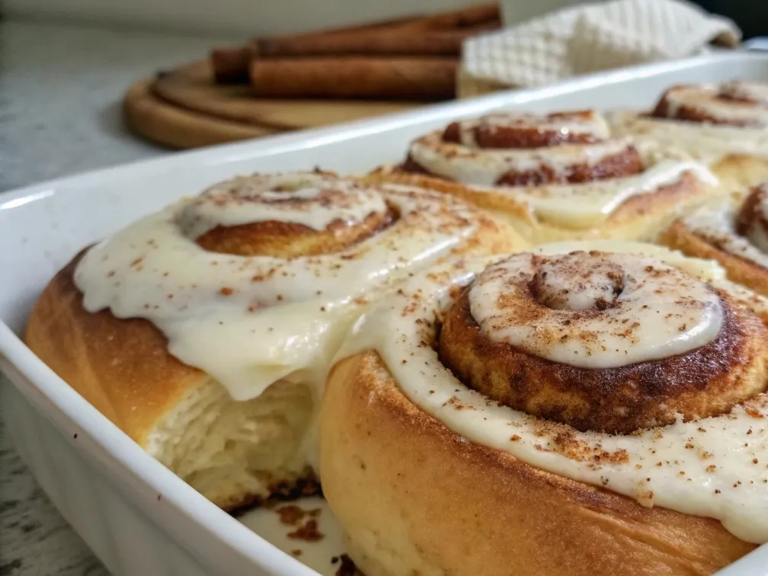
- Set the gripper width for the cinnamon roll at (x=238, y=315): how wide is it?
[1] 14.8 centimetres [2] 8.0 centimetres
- 2
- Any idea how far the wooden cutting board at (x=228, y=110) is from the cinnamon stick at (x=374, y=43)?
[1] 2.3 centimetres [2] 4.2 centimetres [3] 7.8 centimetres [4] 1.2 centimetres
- 3
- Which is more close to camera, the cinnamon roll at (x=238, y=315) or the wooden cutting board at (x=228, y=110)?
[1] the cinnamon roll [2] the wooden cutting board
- 1
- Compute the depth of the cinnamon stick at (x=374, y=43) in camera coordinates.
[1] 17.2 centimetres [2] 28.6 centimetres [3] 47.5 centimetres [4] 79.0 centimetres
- 3
